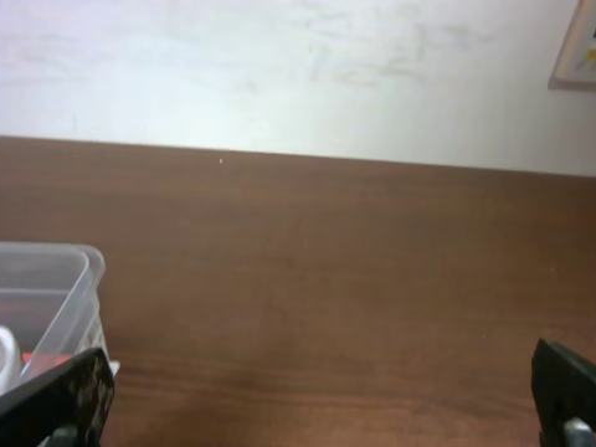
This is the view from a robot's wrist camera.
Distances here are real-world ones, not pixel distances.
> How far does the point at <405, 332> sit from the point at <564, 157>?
18.3in
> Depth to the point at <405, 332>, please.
12.9in
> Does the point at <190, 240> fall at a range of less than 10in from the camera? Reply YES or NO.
NO
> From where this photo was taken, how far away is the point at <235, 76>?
22.3in
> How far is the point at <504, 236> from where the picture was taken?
17.9in
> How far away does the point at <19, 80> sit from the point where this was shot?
22.8in
